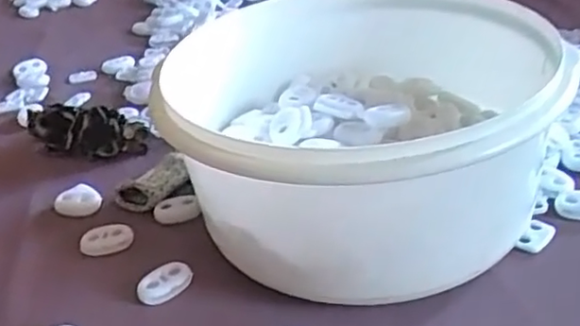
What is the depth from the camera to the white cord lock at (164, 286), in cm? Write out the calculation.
Edge pixels: (137, 298), (190, 267)
Actual size parallel to the image plane ≈ 2.5 cm
Size in the image = √((190 - 137)² + (298 - 267)²) = 61 px
Focal length ≈ 650 px
Distance from the camera = focal length × actual size / size in the image = 650 × 2.5 / 61 = 26.6 cm
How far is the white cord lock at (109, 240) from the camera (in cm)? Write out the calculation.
Edge pixels: (79, 246), (134, 233)
Actual size parallel to the image plane ≈ 2.5 cm
Size in the image = √((134 - 79)² + (246 - 233)²) = 57 px
Distance from the camera = focal length × actual size / size in the image = 650 × 2.5 / 57 = 28.5 cm
